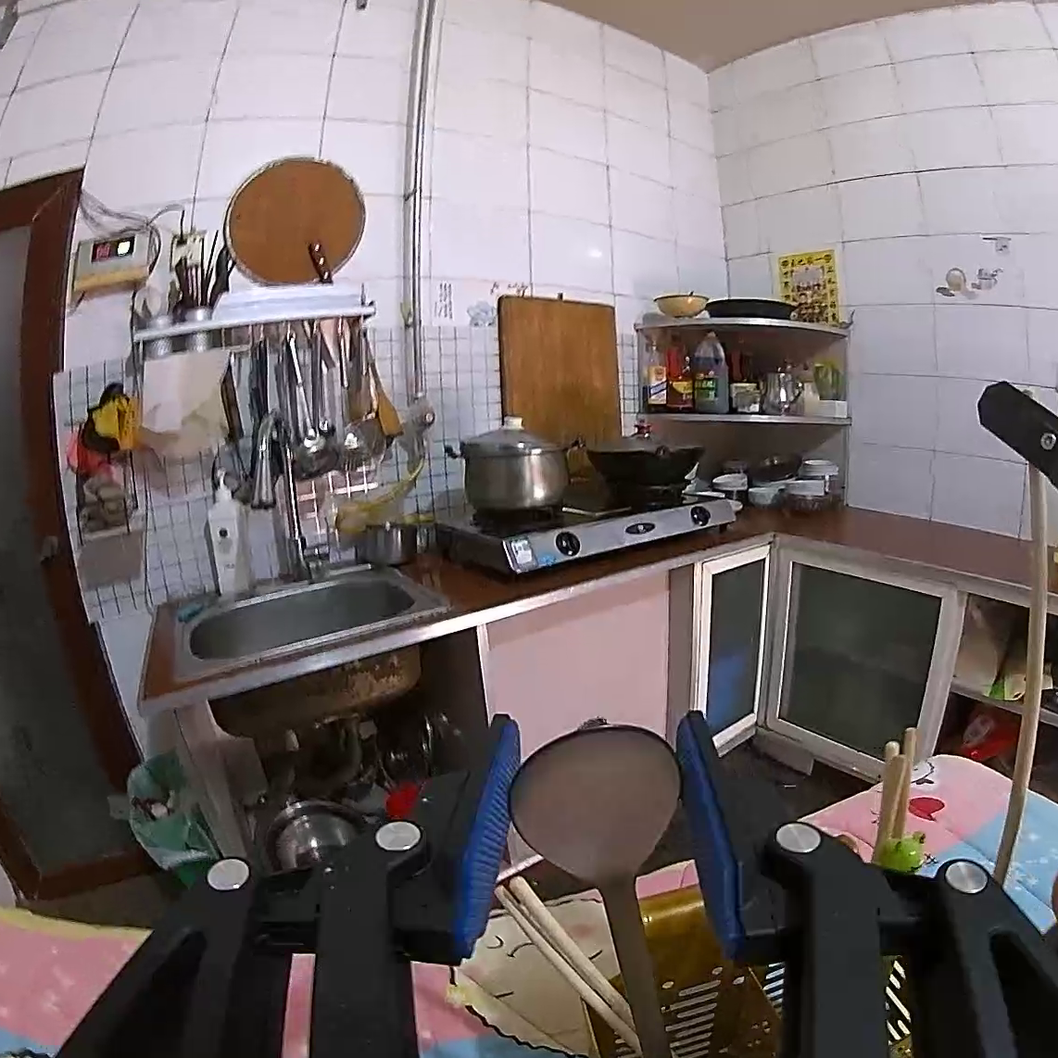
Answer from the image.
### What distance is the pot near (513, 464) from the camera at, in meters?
1.199 meters

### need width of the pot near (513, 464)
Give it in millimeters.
232 millimeters

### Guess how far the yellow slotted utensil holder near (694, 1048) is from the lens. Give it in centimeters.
21.6 centimeters

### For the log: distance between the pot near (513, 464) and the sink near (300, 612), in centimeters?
54.1 centimeters

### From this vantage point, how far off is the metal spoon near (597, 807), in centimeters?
10.6 centimeters

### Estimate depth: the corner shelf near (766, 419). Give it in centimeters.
169.8 centimeters

